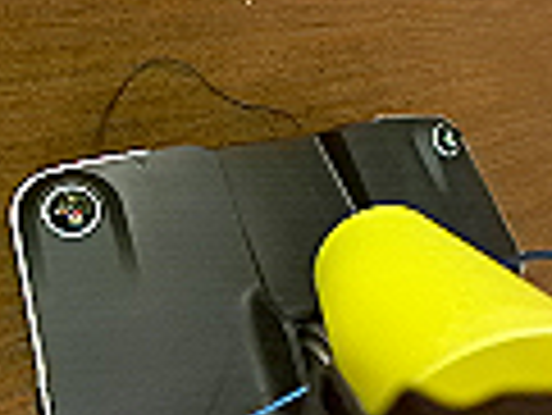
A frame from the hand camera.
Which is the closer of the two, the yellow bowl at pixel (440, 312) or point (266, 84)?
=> The yellow bowl at pixel (440, 312)
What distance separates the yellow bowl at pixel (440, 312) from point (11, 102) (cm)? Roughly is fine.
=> 80 cm
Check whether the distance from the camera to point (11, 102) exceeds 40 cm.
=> Yes
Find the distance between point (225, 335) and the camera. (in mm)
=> 432 mm
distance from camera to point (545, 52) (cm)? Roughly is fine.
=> 125 cm
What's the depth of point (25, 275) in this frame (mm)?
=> 394 mm
